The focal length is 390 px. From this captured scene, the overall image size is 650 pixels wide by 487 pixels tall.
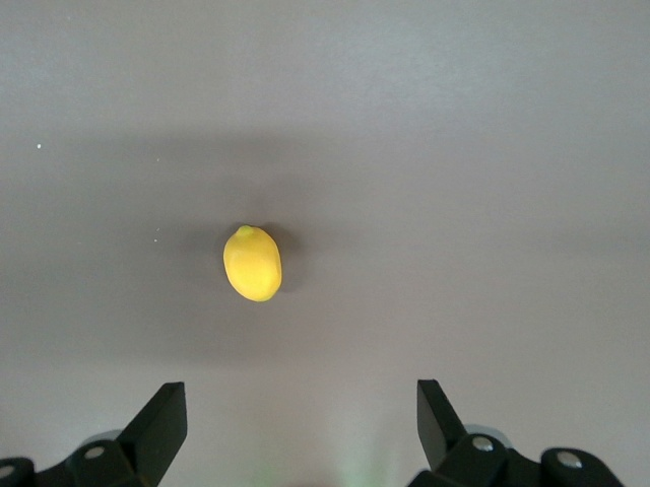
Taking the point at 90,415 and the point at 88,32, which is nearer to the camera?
the point at 88,32

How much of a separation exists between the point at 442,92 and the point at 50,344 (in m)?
0.590

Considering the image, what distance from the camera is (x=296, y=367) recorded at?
538mm

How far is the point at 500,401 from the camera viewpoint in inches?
21.85

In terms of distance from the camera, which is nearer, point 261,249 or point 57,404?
point 261,249

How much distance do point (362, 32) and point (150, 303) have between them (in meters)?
0.407

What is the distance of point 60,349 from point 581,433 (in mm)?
753

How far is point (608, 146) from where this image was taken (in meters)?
0.431

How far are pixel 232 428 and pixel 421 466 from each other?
0.296m

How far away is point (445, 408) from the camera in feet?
0.411

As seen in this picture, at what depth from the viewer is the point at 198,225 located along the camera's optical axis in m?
0.468

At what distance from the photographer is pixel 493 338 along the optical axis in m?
0.519

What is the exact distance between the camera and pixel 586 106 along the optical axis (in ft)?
1.366

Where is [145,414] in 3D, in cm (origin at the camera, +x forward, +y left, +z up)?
(12.3, 5.7, -5.4)

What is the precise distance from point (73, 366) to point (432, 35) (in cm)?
61.4

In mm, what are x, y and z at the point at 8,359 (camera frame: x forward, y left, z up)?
(536, 439, -158)

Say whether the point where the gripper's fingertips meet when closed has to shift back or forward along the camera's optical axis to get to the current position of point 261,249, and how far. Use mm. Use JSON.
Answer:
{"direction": "forward", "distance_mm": 267}

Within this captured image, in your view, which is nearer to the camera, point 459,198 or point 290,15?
point 290,15

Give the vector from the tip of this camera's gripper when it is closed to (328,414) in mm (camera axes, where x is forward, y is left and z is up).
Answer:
(402, -12, -185)

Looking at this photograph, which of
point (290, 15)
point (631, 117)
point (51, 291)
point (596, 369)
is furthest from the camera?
point (596, 369)

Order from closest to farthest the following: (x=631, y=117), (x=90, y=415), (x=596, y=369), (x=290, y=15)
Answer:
(x=290, y=15) < (x=631, y=117) < (x=596, y=369) < (x=90, y=415)

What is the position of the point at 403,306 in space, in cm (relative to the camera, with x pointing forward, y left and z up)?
(50.3, -9.7, -7.9)

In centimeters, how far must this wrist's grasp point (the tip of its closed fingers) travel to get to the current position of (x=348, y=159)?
31.8

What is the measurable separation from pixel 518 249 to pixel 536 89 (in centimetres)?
18.1

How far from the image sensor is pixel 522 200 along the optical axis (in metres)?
0.453

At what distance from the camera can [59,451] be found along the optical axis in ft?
1.945

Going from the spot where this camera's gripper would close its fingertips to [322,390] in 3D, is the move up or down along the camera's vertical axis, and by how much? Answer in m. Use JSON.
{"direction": "down", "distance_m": 0.144}
